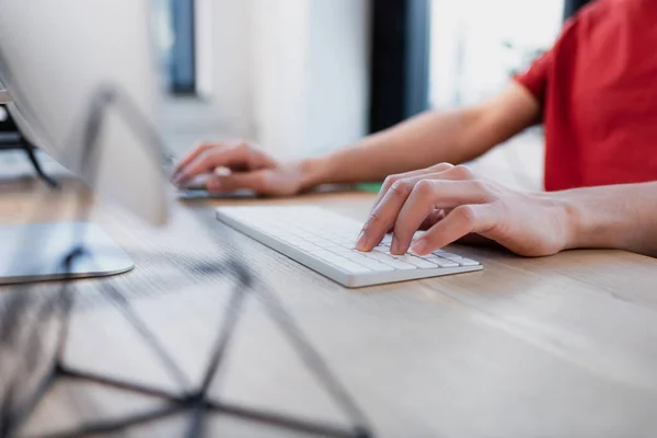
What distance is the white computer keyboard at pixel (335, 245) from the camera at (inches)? around 32.4 inches
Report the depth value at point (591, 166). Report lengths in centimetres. around 112.3 centimetres
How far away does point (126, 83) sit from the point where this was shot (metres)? around 0.665 metres
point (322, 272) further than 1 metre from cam no
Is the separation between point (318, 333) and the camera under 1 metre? yes
